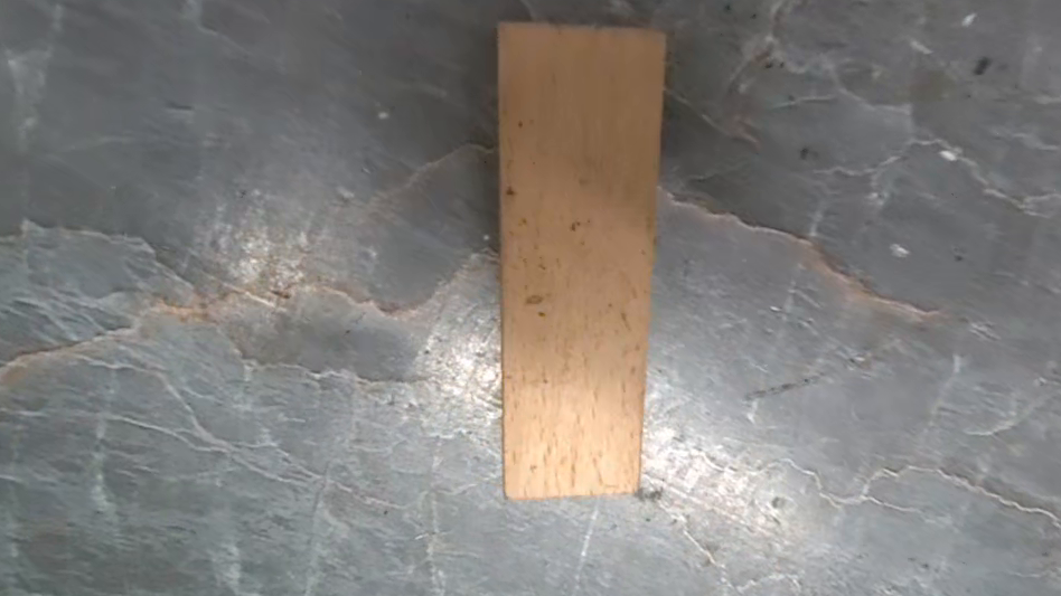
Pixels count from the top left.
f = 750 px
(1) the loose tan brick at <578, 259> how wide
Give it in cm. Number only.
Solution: 2.5
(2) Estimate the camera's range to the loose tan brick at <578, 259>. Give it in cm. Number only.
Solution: 12.0
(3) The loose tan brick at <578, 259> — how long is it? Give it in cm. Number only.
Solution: 7.5
